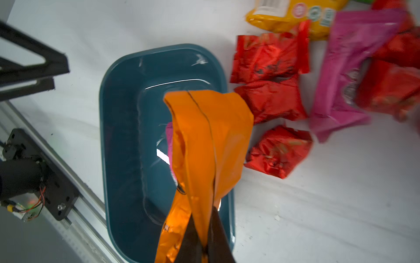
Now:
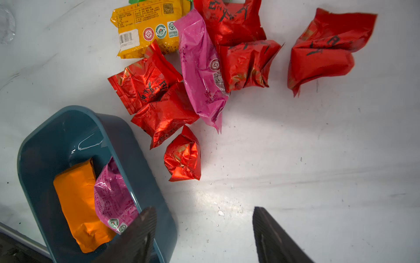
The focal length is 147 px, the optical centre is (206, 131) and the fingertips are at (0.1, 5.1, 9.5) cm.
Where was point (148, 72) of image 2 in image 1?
[287, 50]
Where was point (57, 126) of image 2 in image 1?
[155, 59]
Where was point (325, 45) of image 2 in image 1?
out of view
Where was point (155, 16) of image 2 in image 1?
out of view
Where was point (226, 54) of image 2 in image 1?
[387, 70]
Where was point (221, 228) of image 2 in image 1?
[270, 231]
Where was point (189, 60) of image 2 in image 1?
[345, 58]
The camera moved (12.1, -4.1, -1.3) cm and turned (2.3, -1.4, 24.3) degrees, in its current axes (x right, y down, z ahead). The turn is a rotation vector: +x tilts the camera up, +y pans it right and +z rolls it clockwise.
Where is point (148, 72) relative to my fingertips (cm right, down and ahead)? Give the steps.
Same point in image 1: (287, 50)
Lens distortion: small
Without the rotation = (287, 50) rotated by (-2.3, 1.4, -24.3) degrees = (251, 30)
Parallax in x = 251 - 148 = 103 px
Pixels from centre = 251 - 206 = 45 px
Depth = (focal length × move right - pixels from centre × move ahead) / parallax = (147 × 12.1 - 45 × (-1.3)) / 103 = (1778.7 - (-58.5)) / 103 = 1837.2 / 103 = 17.8 cm
Right of the camera ≈ -7.0 cm
Down from the camera ≈ -6.6 cm
Offset = (right, down, depth) - fingertips = (-7.0, -6.6, 17.8) - (0.1, 5.1, 9.5) = (-7.1, -11.7, 8.3) cm
Is that point where the fingertips would close? no
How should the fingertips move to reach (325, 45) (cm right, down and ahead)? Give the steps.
Same point in image 1: out of view, so can't triangulate
Depth by eye ≈ 14.0 cm
Right of the camera ≈ 11.4 cm
Down from the camera ≈ -7.6 cm
Offset = (right, down, depth) - fingertips = (11.4, -7.6, 14.0) - (0.1, 5.1, 9.5) = (11.3, -12.7, 4.5) cm
Is that point where the fingertips would close? no
